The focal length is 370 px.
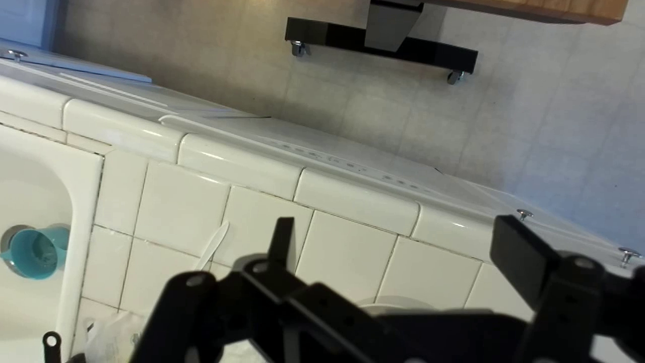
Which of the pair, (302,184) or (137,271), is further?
(137,271)

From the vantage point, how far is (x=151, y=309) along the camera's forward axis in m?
0.52

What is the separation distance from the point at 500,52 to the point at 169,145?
102.0 cm

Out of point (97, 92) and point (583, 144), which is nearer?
point (97, 92)

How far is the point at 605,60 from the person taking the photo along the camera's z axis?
108.1cm

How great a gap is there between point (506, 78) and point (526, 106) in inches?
4.18

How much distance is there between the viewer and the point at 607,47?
1.07m

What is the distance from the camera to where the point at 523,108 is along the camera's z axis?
3.694 feet

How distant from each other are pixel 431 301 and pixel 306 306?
0.43m

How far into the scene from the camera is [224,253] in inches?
19.33

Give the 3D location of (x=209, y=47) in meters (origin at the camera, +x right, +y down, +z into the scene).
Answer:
(-0.372, -0.441, 1.192)

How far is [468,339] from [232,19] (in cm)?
126.2

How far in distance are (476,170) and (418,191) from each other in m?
0.75

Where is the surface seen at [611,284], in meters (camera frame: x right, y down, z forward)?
(0.088, 0.031, 0.113)

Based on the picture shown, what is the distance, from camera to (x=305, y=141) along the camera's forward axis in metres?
0.71

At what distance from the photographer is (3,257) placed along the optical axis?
72.4 centimetres

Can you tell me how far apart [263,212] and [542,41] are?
1.05 metres

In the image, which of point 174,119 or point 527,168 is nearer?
point 174,119

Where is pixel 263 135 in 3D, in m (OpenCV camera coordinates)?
(-0.097, -0.077, 0.586)

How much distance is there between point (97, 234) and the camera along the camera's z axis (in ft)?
1.65

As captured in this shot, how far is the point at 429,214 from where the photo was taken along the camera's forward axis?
461mm

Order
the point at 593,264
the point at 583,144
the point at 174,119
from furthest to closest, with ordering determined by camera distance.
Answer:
1. the point at 583,144
2. the point at 174,119
3. the point at 593,264

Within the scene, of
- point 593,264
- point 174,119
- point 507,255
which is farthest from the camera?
point 174,119
